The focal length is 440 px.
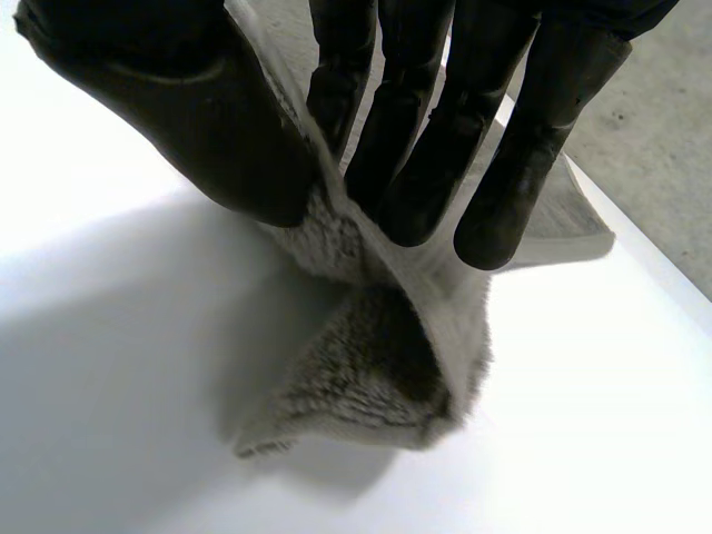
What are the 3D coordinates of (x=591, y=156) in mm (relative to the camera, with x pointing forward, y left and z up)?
(600, -330, 148)

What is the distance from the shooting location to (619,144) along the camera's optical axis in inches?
22.73

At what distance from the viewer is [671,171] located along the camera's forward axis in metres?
0.551

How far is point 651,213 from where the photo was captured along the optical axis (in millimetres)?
573

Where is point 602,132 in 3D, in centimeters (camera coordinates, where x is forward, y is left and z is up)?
(58.6, -33.7, 17.6)

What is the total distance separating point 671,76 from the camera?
52.9cm

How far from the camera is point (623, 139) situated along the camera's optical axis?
0.573 meters

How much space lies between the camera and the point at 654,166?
56.0 centimetres

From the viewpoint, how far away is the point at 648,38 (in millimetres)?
533

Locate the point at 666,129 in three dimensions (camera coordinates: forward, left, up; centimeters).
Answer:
(54.3, -39.4, 16.7)

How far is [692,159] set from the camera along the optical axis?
535mm

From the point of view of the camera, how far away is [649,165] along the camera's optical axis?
0.563 metres
